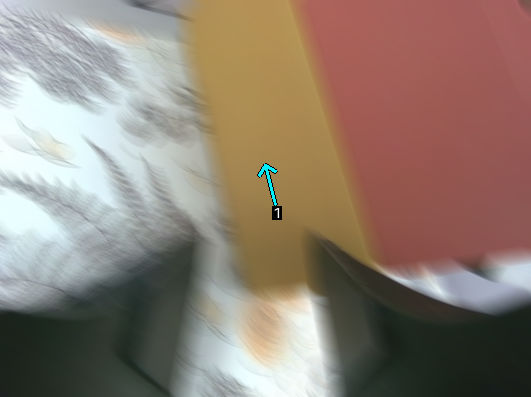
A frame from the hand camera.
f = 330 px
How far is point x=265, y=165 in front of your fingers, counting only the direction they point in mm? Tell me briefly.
39 millimeters more.
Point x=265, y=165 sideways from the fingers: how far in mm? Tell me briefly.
Roughly 5 millimeters to the right for point x=265, y=165.
